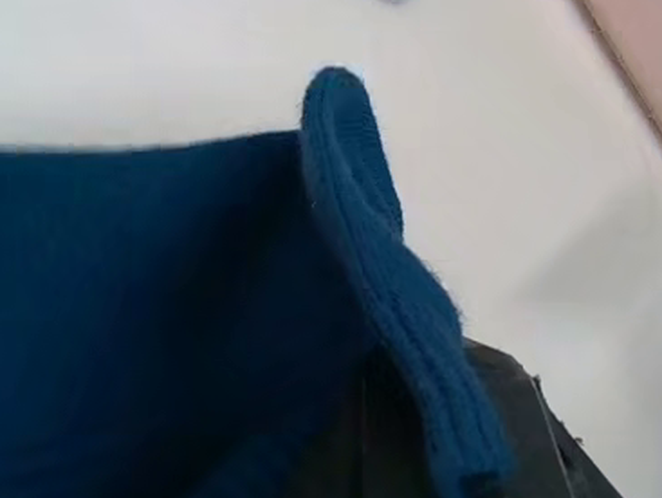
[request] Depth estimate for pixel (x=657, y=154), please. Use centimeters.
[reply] 27.4 cm
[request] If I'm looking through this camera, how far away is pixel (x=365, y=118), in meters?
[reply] 0.097 m
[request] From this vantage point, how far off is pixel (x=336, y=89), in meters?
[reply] 0.096 m
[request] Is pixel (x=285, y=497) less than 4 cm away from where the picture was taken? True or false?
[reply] false
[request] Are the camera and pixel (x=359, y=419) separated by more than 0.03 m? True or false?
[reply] true
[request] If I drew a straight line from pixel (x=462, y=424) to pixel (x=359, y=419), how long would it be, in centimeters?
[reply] 1.0 cm
